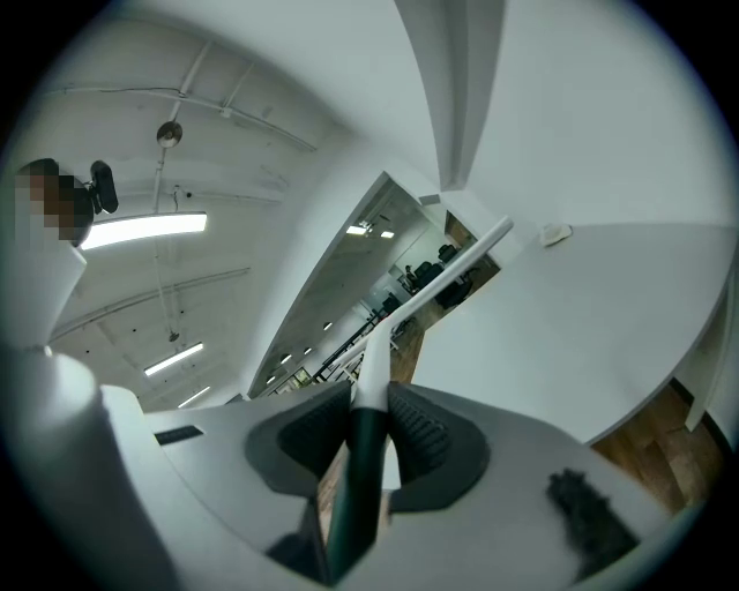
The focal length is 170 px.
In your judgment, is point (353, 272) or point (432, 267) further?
point (353, 272)

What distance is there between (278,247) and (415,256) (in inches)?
159.39

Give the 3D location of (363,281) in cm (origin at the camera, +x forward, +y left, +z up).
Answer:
(533.2, 23.7, 48.3)

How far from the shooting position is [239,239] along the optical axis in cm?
235.7

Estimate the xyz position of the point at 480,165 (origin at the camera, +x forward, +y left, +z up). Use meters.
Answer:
(0.785, -0.652, 0.778)

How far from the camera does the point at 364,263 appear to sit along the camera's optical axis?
5375mm

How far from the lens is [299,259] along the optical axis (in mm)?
2461

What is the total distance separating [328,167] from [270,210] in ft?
4.011

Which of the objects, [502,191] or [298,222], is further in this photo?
[298,222]

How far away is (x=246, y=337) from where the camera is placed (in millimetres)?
3824

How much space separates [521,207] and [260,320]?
4249 millimetres

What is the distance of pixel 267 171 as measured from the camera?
72.05 inches

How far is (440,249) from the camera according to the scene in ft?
14.652

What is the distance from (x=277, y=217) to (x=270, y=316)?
6.089 ft

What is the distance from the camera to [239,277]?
116.88 inches

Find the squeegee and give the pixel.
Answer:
[462, 264]

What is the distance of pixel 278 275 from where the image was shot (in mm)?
2738

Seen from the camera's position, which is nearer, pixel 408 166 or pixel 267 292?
pixel 408 166
